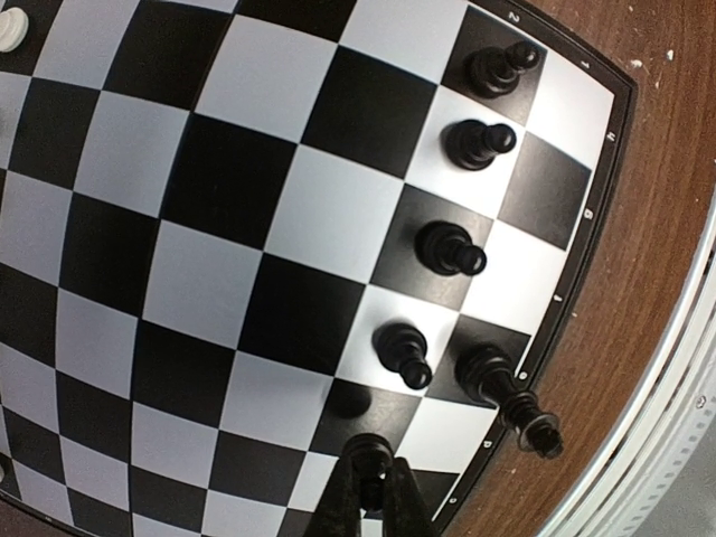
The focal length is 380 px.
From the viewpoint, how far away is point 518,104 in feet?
0.34

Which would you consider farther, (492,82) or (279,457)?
(279,457)

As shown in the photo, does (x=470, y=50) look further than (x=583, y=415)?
No

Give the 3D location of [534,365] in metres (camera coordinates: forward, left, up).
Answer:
(0.128, -0.061, -0.032)

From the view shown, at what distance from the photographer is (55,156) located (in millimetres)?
84

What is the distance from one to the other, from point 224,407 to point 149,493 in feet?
0.20

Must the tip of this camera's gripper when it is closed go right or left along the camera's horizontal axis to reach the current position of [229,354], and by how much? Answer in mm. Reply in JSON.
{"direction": "left", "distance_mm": 43}

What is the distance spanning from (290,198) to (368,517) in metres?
0.13

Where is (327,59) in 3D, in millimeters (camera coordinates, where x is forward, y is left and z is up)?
(93, 12, 61)

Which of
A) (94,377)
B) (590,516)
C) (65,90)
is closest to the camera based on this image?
(65,90)

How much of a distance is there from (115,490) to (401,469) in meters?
0.12

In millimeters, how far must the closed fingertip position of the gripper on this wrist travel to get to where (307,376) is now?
37

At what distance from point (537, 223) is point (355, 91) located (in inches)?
2.79

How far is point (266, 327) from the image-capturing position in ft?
0.35

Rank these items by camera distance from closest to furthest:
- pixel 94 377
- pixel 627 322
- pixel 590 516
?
pixel 94 377
pixel 627 322
pixel 590 516

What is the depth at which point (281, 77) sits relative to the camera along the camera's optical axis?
3.63 inches

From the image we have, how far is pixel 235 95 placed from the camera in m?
0.09

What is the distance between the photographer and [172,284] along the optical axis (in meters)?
0.10

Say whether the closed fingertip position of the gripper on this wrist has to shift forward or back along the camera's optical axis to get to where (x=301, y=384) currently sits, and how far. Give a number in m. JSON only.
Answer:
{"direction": "forward", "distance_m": 0.021}

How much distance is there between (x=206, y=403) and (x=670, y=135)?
0.23 metres

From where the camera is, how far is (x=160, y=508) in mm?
119

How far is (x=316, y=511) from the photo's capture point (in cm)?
6.7

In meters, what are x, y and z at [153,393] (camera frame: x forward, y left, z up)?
(0.107, 0.071, -0.038)

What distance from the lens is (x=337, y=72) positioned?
0.09 metres

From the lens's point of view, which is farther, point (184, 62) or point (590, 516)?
point (590, 516)

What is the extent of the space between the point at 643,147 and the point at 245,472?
215mm

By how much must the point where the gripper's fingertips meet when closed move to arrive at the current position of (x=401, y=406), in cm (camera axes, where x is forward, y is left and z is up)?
(2.9, -1.0, 1.0)
